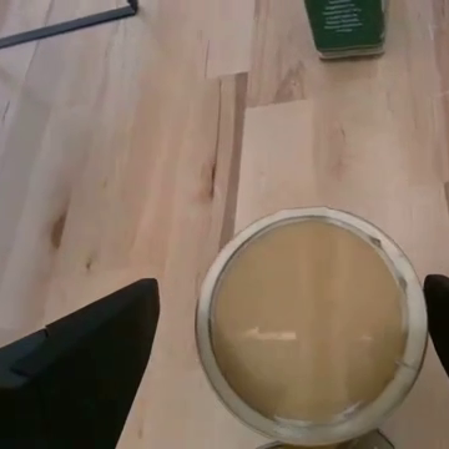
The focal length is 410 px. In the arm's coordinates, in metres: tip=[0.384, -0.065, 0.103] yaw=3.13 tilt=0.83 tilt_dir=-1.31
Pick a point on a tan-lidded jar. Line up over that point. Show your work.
Tan-lidded jar: pixel (311, 311)
Spot straight below the gripper: (294, 298)
Error right in the image ≈ 0.005 m
Error up in the image ≈ -0.007 m
Image right, in the arm's axes = (cos(yaw), sin(yaw)) = (cos(3.13), sin(3.13)) = (-1.000, 0.012)
Image up, in the arm's axes = (-sin(yaw), cos(yaw)) = (-0.012, -1.000)
Move = error right × image right + error up × image up = 0.005 × (-1.000, 0.012) + (-0.007) × (-0.012, -1.000) = (-0.005, 0.007) m
New position = tip + move = (0.384, -0.065) + (-0.005, 0.007) = (0.379, -0.058) m
Length of the move = √((-0.005)² + 0.007²) = 0.009 m
Lined up before the move (within 0.02 m)? 0.009 < 0.02, so yes
